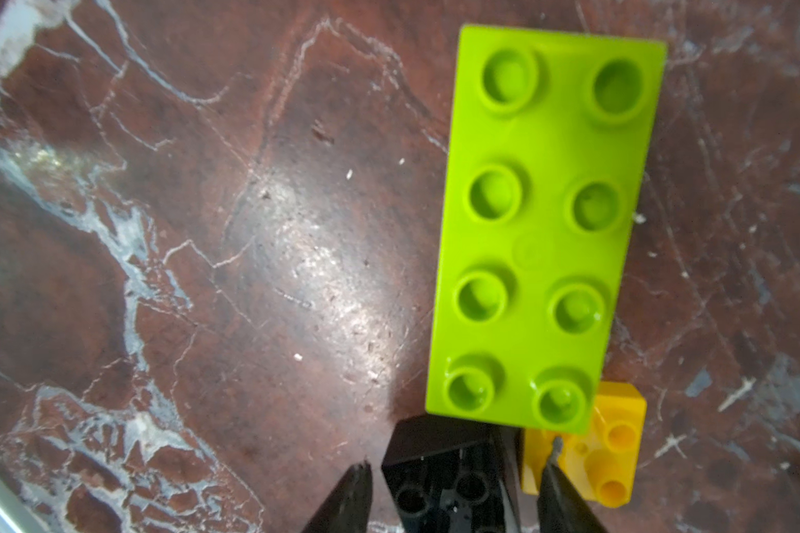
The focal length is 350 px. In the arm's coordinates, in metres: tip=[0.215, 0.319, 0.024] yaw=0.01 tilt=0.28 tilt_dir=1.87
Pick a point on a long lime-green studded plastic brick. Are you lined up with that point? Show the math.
Long lime-green studded plastic brick: at (556, 96)
Going straight down, the gripper lands at: (454, 477)
Error right in the picture ≈ 0.018 m
Error up in the picture ≈ 0.084 m
Picture right, in the arm's axes = (cos(yaw), sin(yaw)) = (cos(0.01), sin(0.01)) = (1.000, 0.010)
Picture up, in the arm's axes = (-sin(yaw), cos(yaw)) = (-0.010, 1.000)
Move = error right · picture right + error up · picture up = 0.018 · (1.000, 0.010) + 0.084 · (-0.010, 1.000) = (0.017, 0.084) m
New position = tip + move = (0.215, 0.319) + (0.017, 0.084) = (0.232, 0.403) m
Distance to move = √(0.017² + 0.084²) = 0.086 m
Lined up (within 0.02 m)? 0.086 ≥ 0.02, so no
